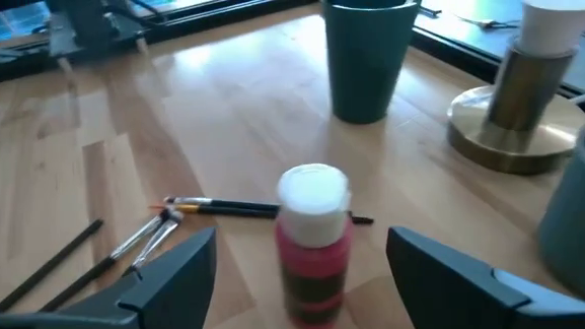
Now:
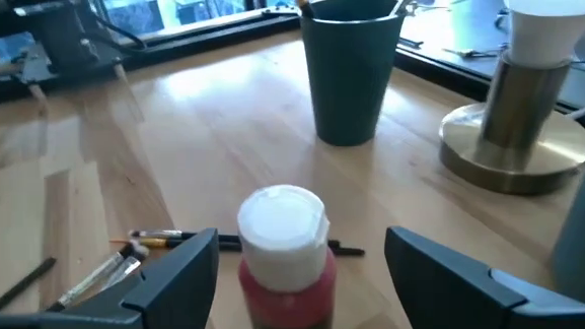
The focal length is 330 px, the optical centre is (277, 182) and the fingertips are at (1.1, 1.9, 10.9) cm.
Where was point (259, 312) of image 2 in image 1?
[288, 261]
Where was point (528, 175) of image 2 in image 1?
[528, 156]
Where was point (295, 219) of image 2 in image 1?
[324, 190]
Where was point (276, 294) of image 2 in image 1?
[303, 249]
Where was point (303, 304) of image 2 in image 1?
[325, 258]
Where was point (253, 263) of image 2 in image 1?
[287, 223]
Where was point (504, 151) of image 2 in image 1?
[507, 133]
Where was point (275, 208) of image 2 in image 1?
[307, 181]
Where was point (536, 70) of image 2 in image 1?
[542, 59]
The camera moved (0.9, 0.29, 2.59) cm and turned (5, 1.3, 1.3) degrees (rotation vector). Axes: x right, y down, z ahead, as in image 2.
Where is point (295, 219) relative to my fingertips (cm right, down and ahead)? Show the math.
Same point in image 1: (324, 190)
Lens distortion: small
Without the rotation = (324, 190) rotated by (-5, -1.3, -1.3) degrees = (317, 218)
Parallax in x = 317 - 295 = 22 px
Pixels from centre = 317 - 277 = 40 px
Depth = (focal length * move right - pixels from centre * move ahead) / parallax = (330 * 0.9 - 40 * 2.59) / 22 = (297 - 103.6) / 22 = 193.4 / 22 = 8.8 cm
Right of the camera = (x - centre x) * depth / focal length = (295 - 277) * 8.8 / 330 = 0.5 cm
Down from the camera = (y - centre y) * depth / focal length = (219 - 182) * 8.8 / 330 = 1.0 cm
From the fingertips = (right, down, depth) - fingertips = (0.5, 1.0, 8.8) - (1.1, 1.9, 10.9) = (-0.6, -0.9, -2.1) cm
Between the fingers? maybe
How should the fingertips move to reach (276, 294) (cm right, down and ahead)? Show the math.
Same point in image 1: (303, 249)
Lens distortion: small
Without the rotation = (303, 249) rotated by (-5, -1.3, -1.3) degrees = (298, 279)
Parallax in x = 298 - 276 = 22 px
Pixels from centre = 298 - 277 = 21 px
Depth = (focal length * move right - pixels from centre * move ahead) / parallax = (330 * 0.9 - 21 * 2.59) / 22 = (297 - 54.39) / 22 = 242.61 / 22 = 11.0 cm
Right of the camera = (x - centre x) * depth / focal length = (276 - 277) * 11.0 / 330 = 0.0 cm
Down from the camera = (y - centre y) * depth / focal length = (294 - 182) * 11.0 / 330 = 3.7 cm
From the fingertips = (right, down, depth) - fingertips = (0.0, 3.7, 11.0) - (1.1, 1.9, 10.9) = (-1.1, 1.8, 0.1) cm
Between the fingers? no
